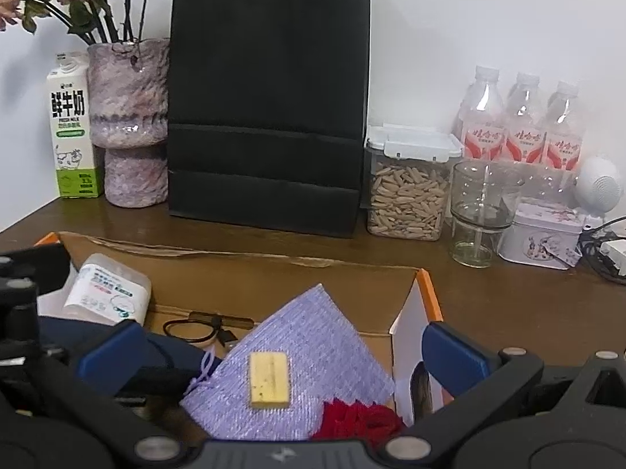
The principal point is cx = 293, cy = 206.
How is the red fabric flower positioned relative to the camera? Give its x, y, z in inches, where the axes are x right, y down, z forward.
=> (1.6, 4.2, 8.2)
I need the 3D location of the lilac woven cloth pouch in the camera's coordinate frame (x right, y down, z forward). What is it in inches?
=> (0.4, 3.3, 10.0)
